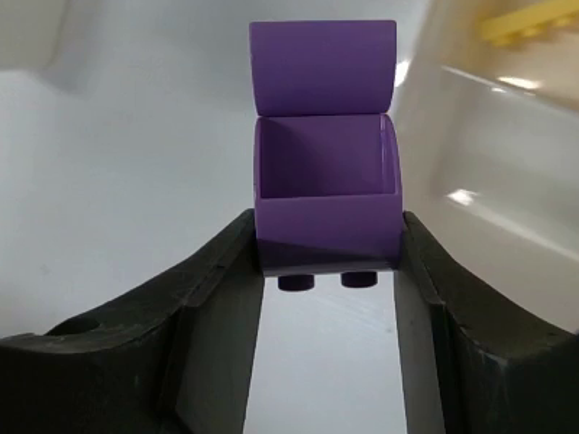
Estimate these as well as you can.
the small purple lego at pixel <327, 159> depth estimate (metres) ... 0.127
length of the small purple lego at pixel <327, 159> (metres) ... 0.053
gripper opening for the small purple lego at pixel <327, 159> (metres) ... 0.031
